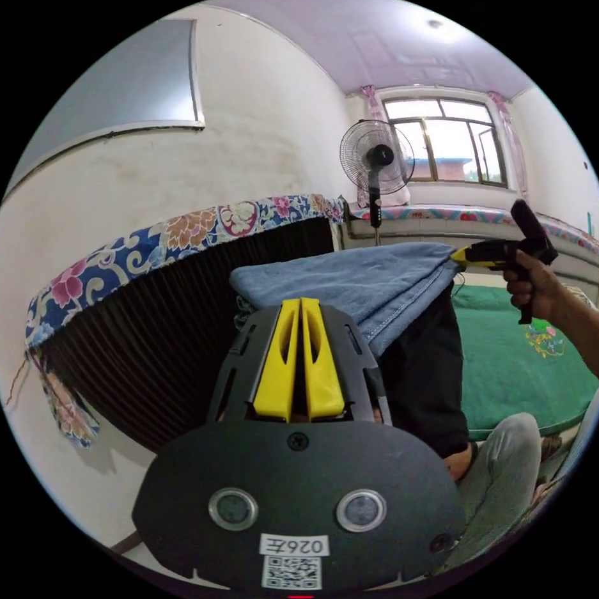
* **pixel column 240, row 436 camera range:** 0.047 metres
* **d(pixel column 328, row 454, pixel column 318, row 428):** 0.009 metres
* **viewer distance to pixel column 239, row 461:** 0.039 metres
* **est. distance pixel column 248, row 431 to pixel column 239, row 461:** 0.011 metres
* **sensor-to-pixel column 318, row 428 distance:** 0.050 metres
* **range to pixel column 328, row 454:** 0.042 metres
